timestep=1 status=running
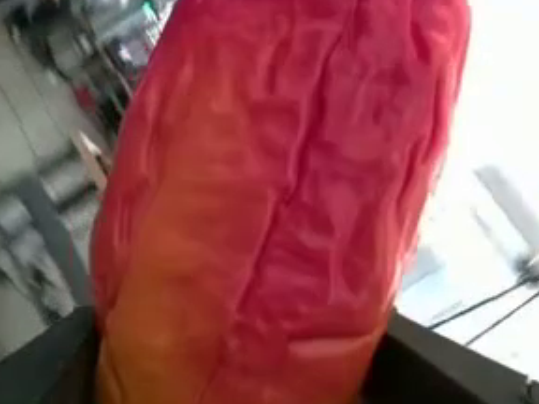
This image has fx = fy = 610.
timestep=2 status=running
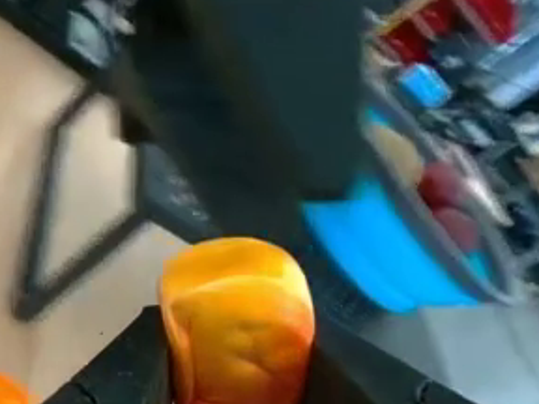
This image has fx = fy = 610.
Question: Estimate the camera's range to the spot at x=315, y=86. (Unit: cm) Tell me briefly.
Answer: Close to 9.9 centimeters.

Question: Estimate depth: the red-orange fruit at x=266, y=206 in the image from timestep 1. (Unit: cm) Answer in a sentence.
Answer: I'd say 8.4 centimeters.

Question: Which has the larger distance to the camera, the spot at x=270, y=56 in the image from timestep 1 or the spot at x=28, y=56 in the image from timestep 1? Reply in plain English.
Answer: The spot at x=28, y=56 in the image from timestep 1, I'd say.

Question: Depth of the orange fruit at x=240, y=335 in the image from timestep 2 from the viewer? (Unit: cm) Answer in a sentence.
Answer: It's about 8.9 centimeters away.

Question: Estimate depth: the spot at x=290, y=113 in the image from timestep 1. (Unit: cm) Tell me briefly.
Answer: 8.5 centimeters.

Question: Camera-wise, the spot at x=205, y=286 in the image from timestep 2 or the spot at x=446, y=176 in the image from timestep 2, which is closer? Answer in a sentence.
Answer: Pretty sure it's the spot at x=205, y=286 in the image from timestep 2.

